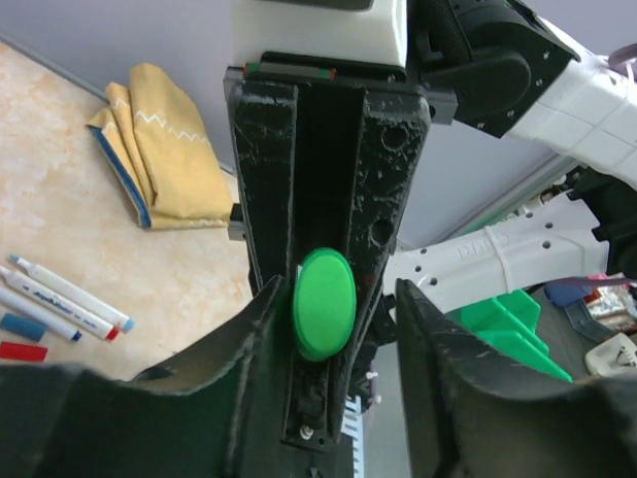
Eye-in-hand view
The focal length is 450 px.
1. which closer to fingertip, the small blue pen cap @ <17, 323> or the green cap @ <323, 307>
green cap
